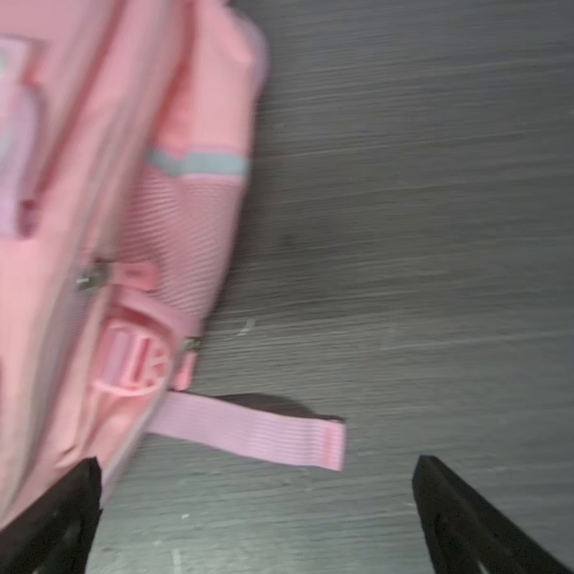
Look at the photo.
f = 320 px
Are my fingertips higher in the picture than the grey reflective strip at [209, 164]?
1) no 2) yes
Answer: 1
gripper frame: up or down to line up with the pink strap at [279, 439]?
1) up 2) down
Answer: 2
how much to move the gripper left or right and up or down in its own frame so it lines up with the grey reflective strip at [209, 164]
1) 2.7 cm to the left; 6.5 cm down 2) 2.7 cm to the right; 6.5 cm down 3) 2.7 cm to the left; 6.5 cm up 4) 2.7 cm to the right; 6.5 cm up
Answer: 3
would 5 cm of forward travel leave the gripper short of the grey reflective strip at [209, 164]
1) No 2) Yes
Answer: 2
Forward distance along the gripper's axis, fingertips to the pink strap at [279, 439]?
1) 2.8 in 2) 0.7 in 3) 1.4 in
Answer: 1
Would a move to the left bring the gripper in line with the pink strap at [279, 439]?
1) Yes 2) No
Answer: 2
